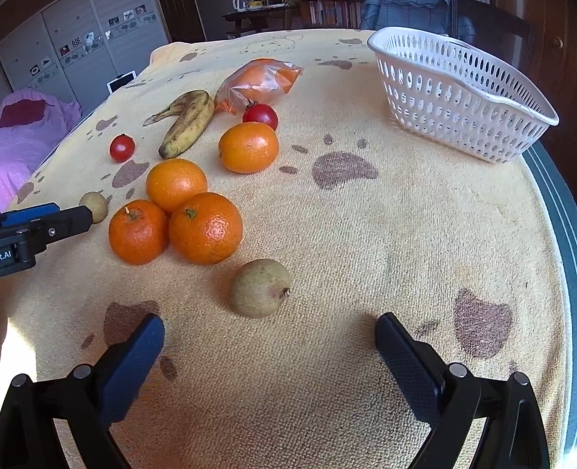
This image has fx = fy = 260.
| depth at the surface at (379, 262) | 13.1 cm |
| shallower of the surface at (247, 434) and the surface at (152, 94) | the surface at (247, 434) |
| sensor-to-surface at (66, 227) distance | 12.1 cm |
| depth reading for the surface at (129, 84) | 39.4 cm |
| line length the surface at (255, 437) to the surface at (247, 434) | 0.3 cm |
| the surface at (255, 437) camera range | 8.2 cm |
| the surface at (215, 30) depth (from camera) | 349.7 cm |
